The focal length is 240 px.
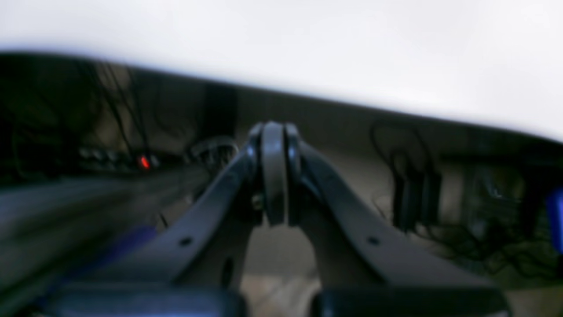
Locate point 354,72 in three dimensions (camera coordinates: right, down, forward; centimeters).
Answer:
(4.9, -5.8, 16.2)

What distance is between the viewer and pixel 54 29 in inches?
5.61

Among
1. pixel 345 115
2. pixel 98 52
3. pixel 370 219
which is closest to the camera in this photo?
pixel 370 219

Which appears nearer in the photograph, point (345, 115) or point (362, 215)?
point (362, 215)

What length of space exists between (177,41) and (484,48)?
0.689 feet

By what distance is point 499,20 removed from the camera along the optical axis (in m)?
0.168

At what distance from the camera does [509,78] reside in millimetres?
173

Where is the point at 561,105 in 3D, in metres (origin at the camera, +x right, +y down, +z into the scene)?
(0.213, -0.041, 0.180)

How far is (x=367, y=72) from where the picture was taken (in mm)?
163

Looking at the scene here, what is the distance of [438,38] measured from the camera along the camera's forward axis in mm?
166

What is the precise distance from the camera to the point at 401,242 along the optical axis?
0.191 ft

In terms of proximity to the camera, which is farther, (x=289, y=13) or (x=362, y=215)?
(x=289, y=13)

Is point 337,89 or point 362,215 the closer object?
point 362,215

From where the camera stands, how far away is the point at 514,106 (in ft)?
0.578

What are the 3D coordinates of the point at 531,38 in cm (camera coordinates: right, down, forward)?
(18.2, -8.7, 17.2)

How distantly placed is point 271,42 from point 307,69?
2.9 cm

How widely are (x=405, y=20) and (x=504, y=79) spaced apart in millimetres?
87

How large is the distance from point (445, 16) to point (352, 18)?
68 mm

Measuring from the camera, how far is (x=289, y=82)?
0.158 meters

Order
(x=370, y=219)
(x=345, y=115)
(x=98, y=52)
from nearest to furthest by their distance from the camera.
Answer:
(x=370, y=219), (x=98, y=52), (x=345, y=115)

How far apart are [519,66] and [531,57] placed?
12 millimetres

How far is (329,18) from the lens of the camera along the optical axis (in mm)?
157

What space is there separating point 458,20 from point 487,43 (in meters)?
0.027
